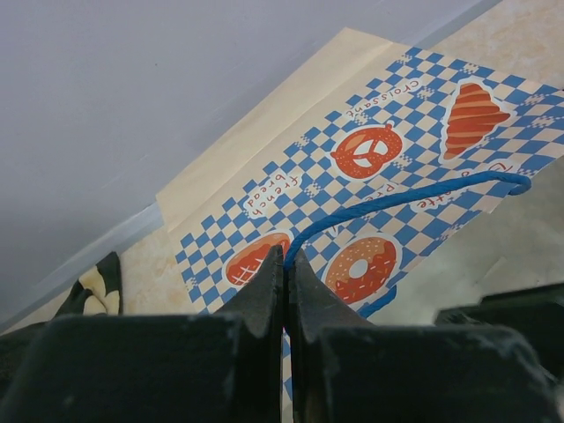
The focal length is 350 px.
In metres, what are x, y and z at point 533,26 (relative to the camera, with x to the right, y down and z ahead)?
(0.339, -0.254, 0.468)

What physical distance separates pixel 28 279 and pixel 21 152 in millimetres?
258

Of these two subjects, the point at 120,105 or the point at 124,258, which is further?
the point at 124,258

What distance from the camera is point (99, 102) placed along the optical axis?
0.383 metres

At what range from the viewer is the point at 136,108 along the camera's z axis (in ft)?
1.344

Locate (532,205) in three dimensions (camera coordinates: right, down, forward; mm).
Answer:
(277, -7, 383)

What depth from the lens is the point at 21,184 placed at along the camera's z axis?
412mm

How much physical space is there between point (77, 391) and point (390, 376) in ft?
0.091

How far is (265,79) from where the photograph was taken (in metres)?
0.463

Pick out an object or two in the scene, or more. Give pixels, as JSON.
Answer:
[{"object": "checkered band", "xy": [397, 141]}]

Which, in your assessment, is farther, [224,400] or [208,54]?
[208,54]

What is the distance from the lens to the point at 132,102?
402mm

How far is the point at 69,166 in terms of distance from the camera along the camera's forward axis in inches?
16.70

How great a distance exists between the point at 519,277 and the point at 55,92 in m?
0.519

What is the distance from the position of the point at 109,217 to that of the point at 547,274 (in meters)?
0.567

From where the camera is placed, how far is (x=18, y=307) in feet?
1.832

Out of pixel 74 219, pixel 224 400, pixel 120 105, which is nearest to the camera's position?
pixel 224 400

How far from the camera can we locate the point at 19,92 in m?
0.334
